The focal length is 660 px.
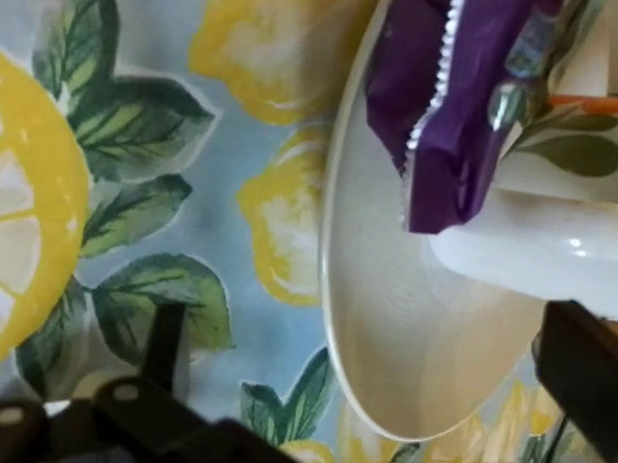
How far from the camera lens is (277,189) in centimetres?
21.5

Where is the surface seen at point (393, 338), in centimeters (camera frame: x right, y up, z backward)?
(3.4, -4.4, -27.3)

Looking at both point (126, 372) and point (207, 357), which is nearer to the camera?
point (126, 372)

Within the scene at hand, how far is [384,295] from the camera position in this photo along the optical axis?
0.877 feet

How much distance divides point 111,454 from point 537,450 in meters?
0.460

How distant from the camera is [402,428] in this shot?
10.19 inches

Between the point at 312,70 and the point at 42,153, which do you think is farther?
the point at 312,70

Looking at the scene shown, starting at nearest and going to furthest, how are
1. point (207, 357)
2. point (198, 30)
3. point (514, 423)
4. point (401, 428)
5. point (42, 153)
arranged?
point (42, 153) < point (198, 30) < point (207, 357) < point (401, 428) < point (514, 423)

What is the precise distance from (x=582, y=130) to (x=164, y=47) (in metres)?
0.153

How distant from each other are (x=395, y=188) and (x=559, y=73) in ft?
0.243

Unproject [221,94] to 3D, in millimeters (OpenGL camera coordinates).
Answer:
(-26, 40, -188)

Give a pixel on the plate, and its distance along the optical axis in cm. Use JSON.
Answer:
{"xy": [411, 347], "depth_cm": 28.8}

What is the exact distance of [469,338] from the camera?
321 mm

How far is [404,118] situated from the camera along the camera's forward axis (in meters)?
0.195

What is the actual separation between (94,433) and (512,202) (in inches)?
6.37

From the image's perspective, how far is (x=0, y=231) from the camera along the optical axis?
0.145 m

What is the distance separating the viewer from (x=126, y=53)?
161 mm

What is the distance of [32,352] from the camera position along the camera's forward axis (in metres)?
0.159

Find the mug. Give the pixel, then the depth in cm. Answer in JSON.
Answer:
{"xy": [598, 217], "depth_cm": 21.2}
